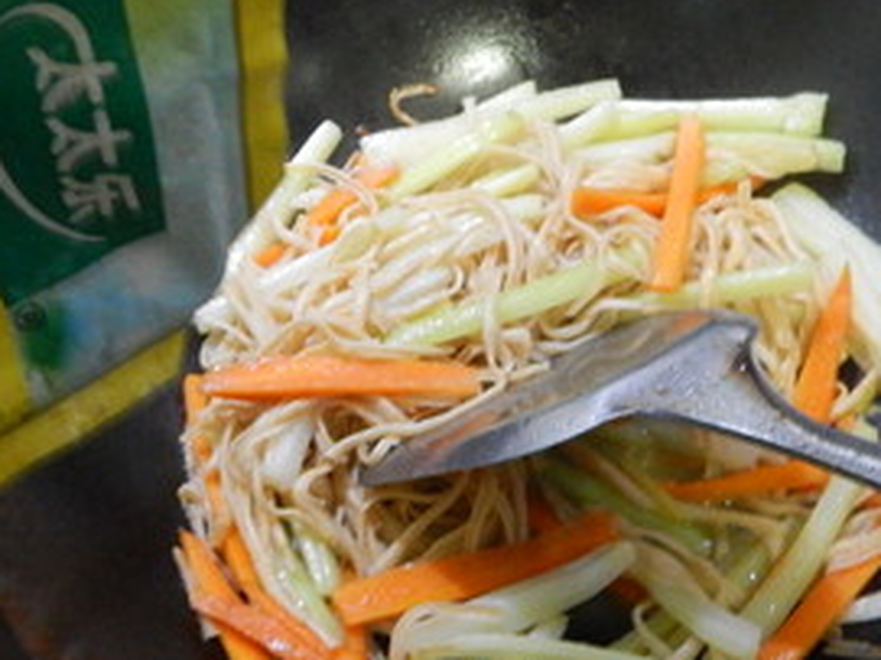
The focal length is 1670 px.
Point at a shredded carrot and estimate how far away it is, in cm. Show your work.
Location: (469, 570)
Edge pixels: (336, 606), (619, 528)
Size in the image = sqrt((619 - 336)^2 + (606 - 528)^2) = 294 px
Actual size: about 7.2 cm
Depth = focal length * actual size / size in the image = 1670 * 7.2 / 294 = 40.9 cm
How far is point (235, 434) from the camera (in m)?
0.443
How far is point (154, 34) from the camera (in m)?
0.251
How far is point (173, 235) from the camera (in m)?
0.272
